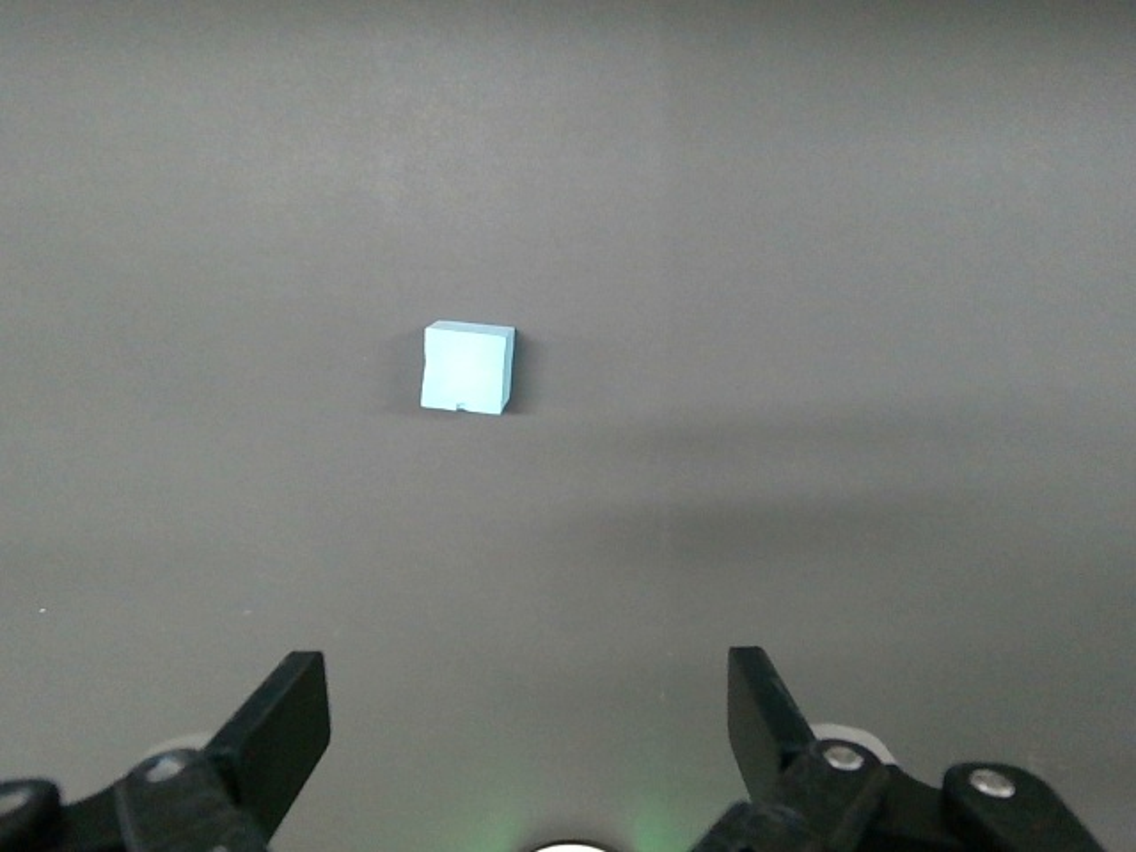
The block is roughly 6.2 cm across.
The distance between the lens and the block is 50.5 cm.
